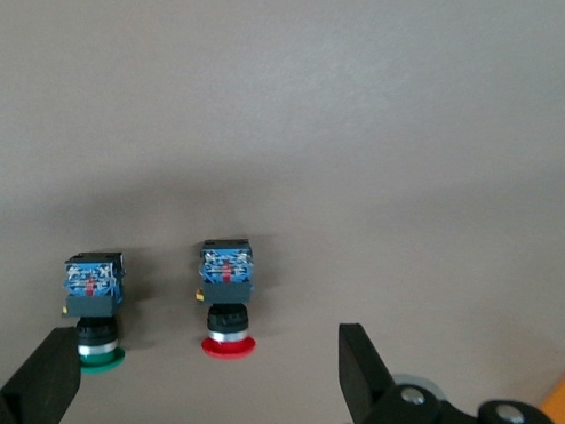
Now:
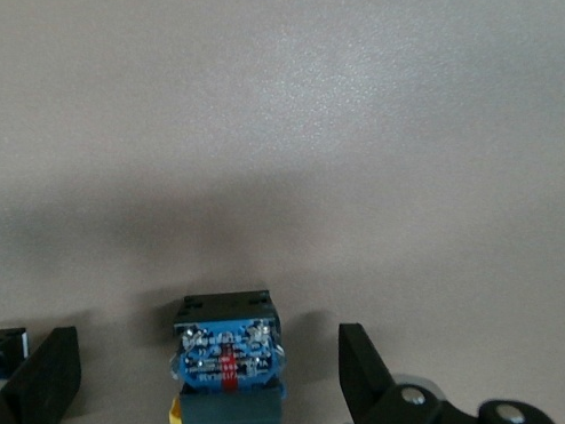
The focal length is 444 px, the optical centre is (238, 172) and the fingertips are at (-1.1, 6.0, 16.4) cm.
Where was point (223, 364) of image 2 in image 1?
[224, 269]
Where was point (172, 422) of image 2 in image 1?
[198, 297]
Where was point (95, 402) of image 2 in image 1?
[156, 291]
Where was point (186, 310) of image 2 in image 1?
[207, 245]
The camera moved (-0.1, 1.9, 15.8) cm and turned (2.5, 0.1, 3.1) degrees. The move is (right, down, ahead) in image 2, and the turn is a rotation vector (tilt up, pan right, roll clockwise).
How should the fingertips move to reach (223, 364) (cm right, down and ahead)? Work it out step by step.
Match in image 1: (224, 269)
Lens distortion: small
Without the rotation = (224, 269) rotated by (-2.5, -0.1, -3.1) degrees = (229, 290)
Disparity in y = 290 − 364 = -74 px
Pixels from centre = 290 − 172 = 118 px
Depth = (focal length × move down − pixels from centre × move ahead) ÷ disparity = (444 × 1.9 − 118 × 15.8) ÷ (-74) = (843.6 − 1864.4) ÷ (-74) = -1020.8 ÷ (-74) = 13.8 cm
Right of the camera = (x − centre x) × depth ÷ focal length = (223 − 238) × 13.8 ÷ 444 = -0.5 cm
Down from the camera = (y − centre y) × depth ÷ focal length = (364 − 172) × 13.8 ÷ 444 = 6.0 cm
From the fingertips = (right, down, depth) − fingertips = (-0.5, 6.0, 13.8) − (-1.1, 6.0, 16.4) = (0.6, 0.0, -2.6) cm
If I closed now, would that point be between the fingertips? maybe
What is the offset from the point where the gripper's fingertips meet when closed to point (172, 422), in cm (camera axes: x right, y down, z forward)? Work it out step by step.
Match in image 1: (198, 297)
Lens distortion: small
Without the rotation = (198, 297) rotated by (-2.5, -0.1, -3.1) degrees = (204, 320)
Disparity in y = 320 − 422 = -102 px
Pixels from centre = 320 − 172 = 148 px
Depth = (focal length × move down − pixels from centre × move ahead) ÷ disparity = (444 × 1.9 − 148 × 15.8) ÷ (-102) = (843.6 − 2338.4) ÷ (-102) = -1494.8 ÷ (-102) = 14.7 cm
Right of the camera = (x − centre x) × depth ÷ focal length = (172 − 238) × 14.7 ÷ 444 = -2.2 cm
Down from the camera = (y − centre y) × depth ÷ focal length = (422 − 172) × 14.7 ÷ 444 = 8.3 cm
From the fingertips = (right, down, depth) − fingertips = (-2.2, 8.3, 14.7) − (-1.1, 6.0, 16.4) = (-1.1, 2.3, -1.7) cm
If I closed now, would that point be between the fingertips? no
